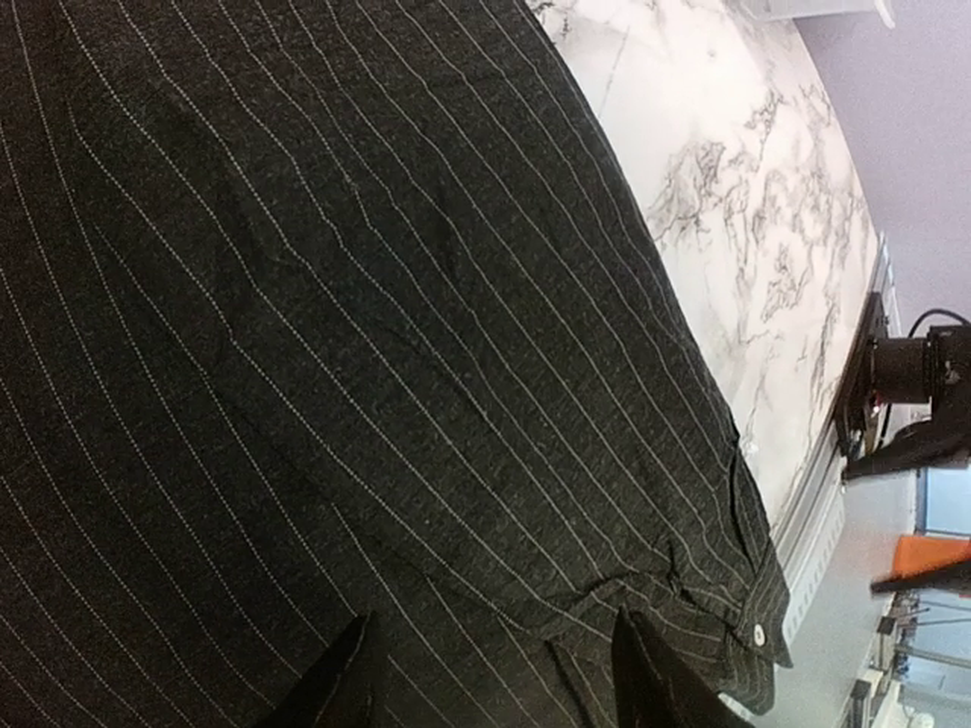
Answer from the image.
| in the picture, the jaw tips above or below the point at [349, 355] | Below |
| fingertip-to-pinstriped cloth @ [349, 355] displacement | Left 0.038 m, up 0.039 m, forward 0.053 m |
